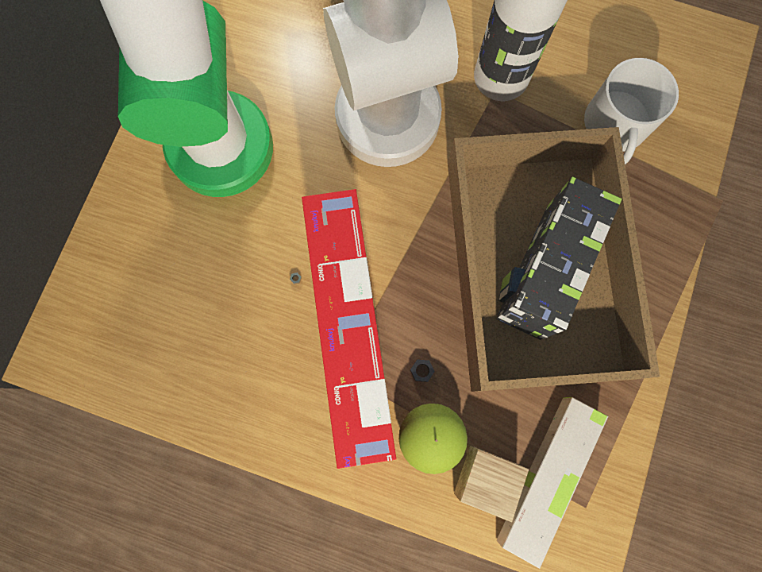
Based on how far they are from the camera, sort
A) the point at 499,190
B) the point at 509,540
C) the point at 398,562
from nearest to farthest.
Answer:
1. the point at 509,540
2. the point at 499,190
3. the point at 398,562

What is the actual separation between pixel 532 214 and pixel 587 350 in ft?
0.614

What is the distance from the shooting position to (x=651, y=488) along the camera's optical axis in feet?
4.389

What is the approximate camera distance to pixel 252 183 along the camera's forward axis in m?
0.769

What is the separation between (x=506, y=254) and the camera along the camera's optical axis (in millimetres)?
756

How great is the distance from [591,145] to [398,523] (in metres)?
0.519

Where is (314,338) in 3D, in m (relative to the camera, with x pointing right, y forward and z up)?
(-0.083, 0.739, -0.065)

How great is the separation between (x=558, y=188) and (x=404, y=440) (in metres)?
0.382

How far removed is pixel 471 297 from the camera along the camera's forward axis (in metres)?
0.674

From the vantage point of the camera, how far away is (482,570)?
1.304 metres

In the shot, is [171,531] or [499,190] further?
[171,531]

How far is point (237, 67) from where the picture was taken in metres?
0.812

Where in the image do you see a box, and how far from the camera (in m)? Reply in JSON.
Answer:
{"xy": [348, 330], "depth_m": 0.550}

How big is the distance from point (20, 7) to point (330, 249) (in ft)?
1.247

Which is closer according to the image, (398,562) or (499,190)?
(499,190)

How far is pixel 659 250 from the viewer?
760mm

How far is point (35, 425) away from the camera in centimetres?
136.3

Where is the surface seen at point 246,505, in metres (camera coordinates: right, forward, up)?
(-0.304, 1.330, -0.496)
